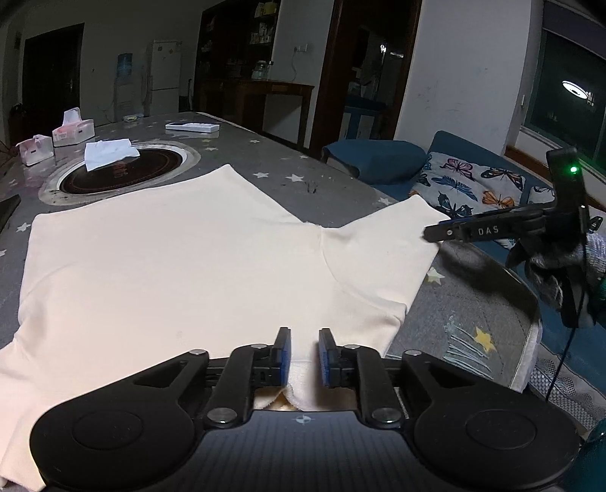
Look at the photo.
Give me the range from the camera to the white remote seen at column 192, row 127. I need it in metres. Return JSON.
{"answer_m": 0.610}
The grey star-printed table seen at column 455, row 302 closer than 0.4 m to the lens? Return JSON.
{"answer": true}
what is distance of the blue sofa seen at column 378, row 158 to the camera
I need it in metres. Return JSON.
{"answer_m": 1.227}
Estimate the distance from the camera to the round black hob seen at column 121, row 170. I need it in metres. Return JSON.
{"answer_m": 0.393}
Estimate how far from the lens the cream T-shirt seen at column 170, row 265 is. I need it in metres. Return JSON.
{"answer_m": 0.211}
